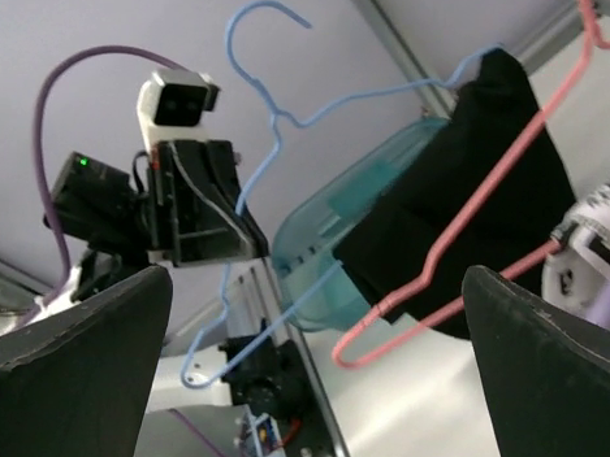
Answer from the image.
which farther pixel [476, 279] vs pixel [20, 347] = pixel [476, 279]
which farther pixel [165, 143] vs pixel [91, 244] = pixel [91, 244]
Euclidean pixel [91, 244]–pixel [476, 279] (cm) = 41.9
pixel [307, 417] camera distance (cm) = 72.7
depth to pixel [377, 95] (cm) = 83.1
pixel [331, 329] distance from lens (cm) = 79.5
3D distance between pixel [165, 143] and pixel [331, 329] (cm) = 47.8
